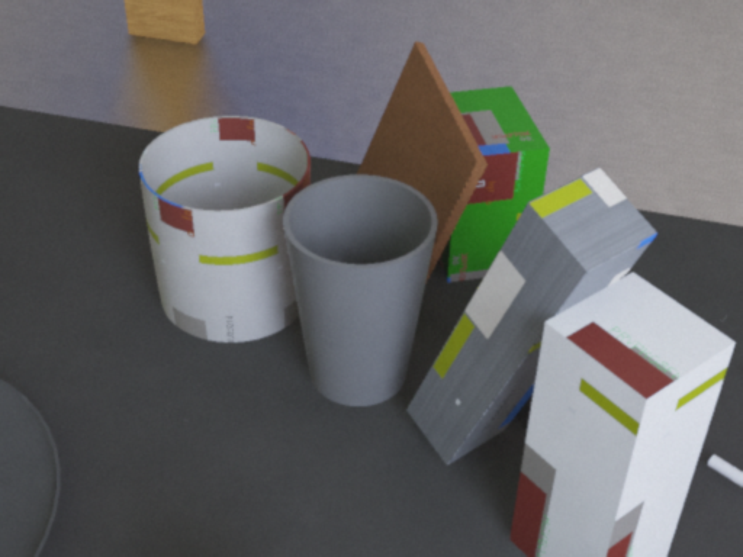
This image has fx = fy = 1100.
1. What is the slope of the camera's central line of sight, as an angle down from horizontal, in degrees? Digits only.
40
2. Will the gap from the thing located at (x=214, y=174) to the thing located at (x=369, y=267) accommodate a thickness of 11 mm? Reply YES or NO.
YES
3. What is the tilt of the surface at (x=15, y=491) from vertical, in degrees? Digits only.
76
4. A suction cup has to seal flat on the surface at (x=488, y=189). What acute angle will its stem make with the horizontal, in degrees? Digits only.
0
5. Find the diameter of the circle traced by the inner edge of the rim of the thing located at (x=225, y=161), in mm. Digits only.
96
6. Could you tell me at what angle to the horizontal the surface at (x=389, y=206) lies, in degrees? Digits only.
84
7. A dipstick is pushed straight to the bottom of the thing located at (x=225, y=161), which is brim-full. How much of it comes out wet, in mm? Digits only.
98
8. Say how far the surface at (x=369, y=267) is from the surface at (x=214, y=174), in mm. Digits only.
193
